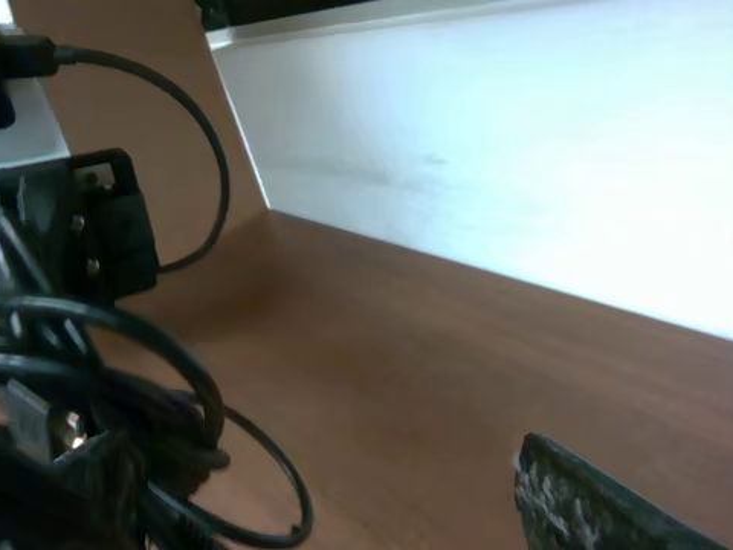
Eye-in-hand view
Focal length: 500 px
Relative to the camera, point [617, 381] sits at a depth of 569 mm.
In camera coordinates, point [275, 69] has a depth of 882 mm.
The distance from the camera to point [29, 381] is 138 mm.
